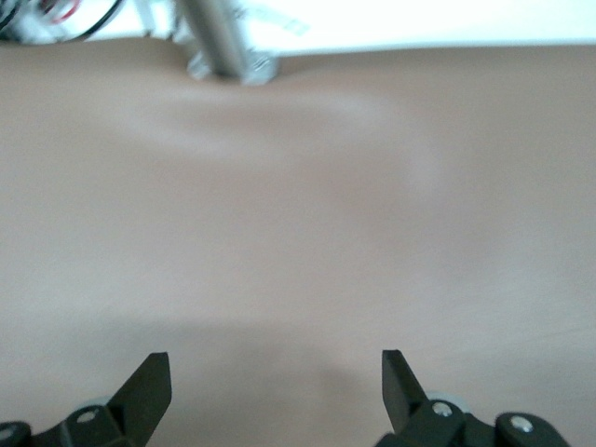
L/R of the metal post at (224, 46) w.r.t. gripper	Left.
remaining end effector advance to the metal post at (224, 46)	165 mm.
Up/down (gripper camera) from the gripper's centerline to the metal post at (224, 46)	Up.
